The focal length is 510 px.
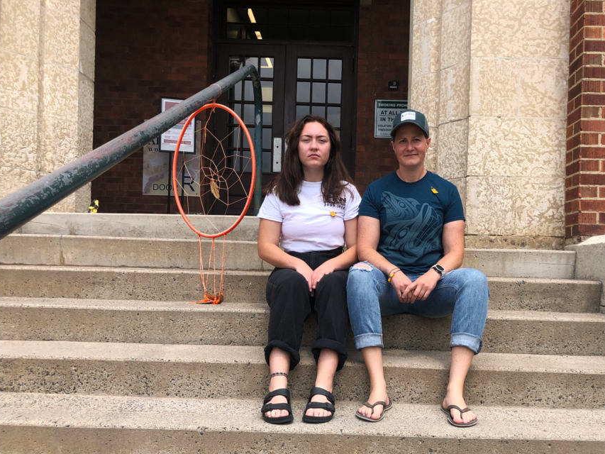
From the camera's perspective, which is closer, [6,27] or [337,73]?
[6,27]

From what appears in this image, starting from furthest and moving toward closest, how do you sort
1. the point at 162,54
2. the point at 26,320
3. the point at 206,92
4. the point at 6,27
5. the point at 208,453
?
the point at 162,54
the point at 6,27
the point at 206,92
the point at 26,320
the point at 208,453

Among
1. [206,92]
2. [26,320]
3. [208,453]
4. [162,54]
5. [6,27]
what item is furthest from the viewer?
[162,54]

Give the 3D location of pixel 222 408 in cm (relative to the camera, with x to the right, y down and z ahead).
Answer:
(-33, 74, 207)

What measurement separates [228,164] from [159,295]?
4.43 m

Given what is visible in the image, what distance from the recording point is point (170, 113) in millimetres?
2504

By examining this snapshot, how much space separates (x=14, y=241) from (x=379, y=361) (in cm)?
227

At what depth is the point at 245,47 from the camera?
6.81 meters

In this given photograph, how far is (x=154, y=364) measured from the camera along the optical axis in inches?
86.0

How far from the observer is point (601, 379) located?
2170 mm

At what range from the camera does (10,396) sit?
2.14 meters

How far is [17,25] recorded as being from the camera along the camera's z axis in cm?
380

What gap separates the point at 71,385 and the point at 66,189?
104 cm

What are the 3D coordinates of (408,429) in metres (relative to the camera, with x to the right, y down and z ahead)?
(0.40, 0.76, 1.90)

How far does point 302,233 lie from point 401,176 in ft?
1.88

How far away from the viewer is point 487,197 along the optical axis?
3.46 meters

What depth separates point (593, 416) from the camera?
208cm

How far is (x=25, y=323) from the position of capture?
2503mm

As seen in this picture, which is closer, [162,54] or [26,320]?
[26,320]

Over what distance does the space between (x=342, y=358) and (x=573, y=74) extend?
2.57 m

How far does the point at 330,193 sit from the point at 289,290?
0.59 meters

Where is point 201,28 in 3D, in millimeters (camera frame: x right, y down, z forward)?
(-1321, -2611, 6661)

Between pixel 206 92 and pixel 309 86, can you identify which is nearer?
pixel 206 92
